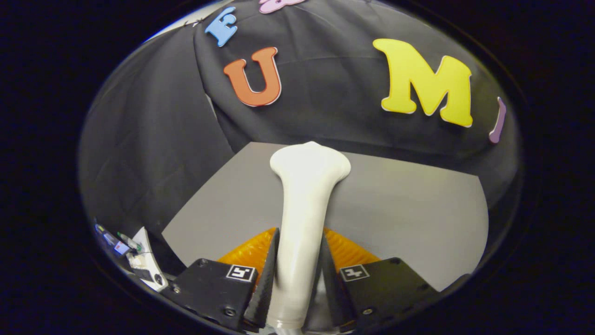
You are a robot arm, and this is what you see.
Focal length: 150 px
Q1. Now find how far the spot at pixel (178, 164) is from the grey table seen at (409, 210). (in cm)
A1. about 83.0 cm

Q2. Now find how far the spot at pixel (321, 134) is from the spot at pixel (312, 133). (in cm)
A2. about 3.9 cm

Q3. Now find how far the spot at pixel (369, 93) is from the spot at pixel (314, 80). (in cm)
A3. about 17.8 cm

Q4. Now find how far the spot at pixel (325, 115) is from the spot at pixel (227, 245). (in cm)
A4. about 49.7 cm

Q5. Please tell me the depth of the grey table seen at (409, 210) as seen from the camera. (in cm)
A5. about 14.1 cm

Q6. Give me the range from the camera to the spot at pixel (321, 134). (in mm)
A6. about 545 mm

